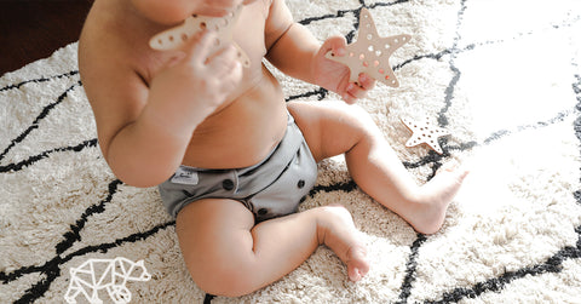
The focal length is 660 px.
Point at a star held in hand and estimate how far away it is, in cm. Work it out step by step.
Location: (196, 27)
Opposite edges: (149, 40), (233, 30)
Span in pixels = sqrt((233 - 149)^2 + (40 - 30)^2) = 85 px
Actual span ≈ 8.0 cm
Depth = focal length * actual span / span in pixels = 660 * 8.0 / 85 = 62.1 cm
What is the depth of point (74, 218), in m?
0.945
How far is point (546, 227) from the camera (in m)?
0.854
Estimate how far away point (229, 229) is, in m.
0.812
